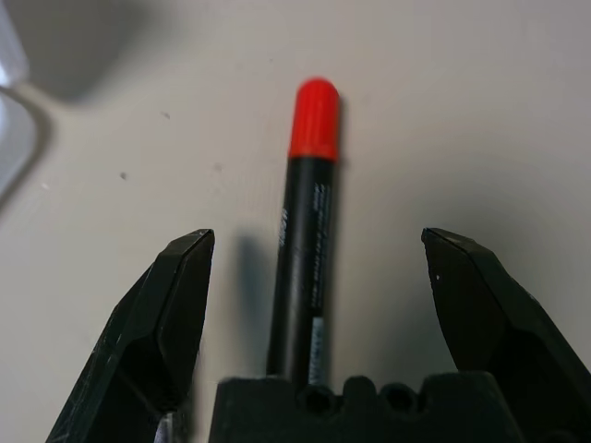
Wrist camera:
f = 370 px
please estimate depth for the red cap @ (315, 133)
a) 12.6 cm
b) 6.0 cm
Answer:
a
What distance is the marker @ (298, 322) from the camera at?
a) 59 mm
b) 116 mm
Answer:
b
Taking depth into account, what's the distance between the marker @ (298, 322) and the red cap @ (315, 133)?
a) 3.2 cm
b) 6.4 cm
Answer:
b
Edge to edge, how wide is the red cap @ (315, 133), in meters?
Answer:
0.016 m.
